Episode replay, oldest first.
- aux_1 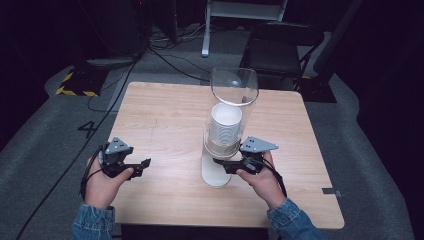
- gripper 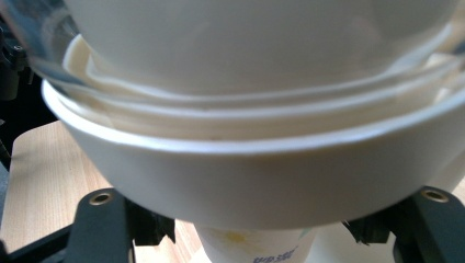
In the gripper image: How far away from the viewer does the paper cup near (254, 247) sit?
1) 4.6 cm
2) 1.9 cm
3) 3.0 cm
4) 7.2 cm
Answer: 4
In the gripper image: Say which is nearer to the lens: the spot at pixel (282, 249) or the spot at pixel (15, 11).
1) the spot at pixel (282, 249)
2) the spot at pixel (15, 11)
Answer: 1
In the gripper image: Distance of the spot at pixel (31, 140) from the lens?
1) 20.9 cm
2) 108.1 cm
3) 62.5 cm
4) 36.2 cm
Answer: 4
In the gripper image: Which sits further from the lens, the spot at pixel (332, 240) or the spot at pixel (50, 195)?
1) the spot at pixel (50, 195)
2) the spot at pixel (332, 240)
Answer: 1
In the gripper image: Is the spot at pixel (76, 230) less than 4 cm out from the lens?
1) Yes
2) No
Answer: 2
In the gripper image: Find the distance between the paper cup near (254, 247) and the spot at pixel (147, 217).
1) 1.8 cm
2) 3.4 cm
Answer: 2
